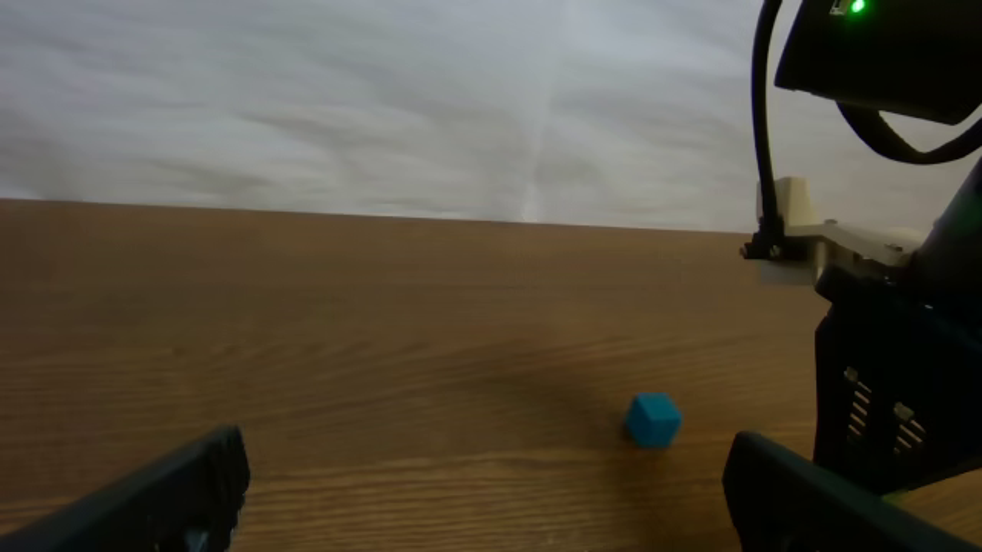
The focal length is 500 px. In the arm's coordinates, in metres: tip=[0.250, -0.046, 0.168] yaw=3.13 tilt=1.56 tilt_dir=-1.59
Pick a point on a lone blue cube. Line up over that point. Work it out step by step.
Lone blue cube: pixel (652, 420)
Going straight down, the gripper lands: below the image
Offset right in the image ≈ 0.134 m
Offset up in the image ≈ 0.198 m
Image right, in the arm's axes = (cos(yaw), sin(yaw)) = (cos(3.13), sin(3.13)) = (-1.000, 0.012)
Image up, in the arm's axes = (-sin(yaw), cos(yaw)) = (-0.012, -1.000)
Move = offset right · image right + offset up · image up = 0.134 · (-1.000, 0.012) + 0.198 · (-0.012, -1.000) = (-0.136, -0.196) m
Goal = tip + move = (0.250, -0.046) + (-0.136, -0.196) = (0.114, -0.242) m
Distance to move = √((-0.136)² + (-0.196)²) = 0.239 m
Lined up before moving (within 0.02 m)? 0.239 ≥ 0.02, so no
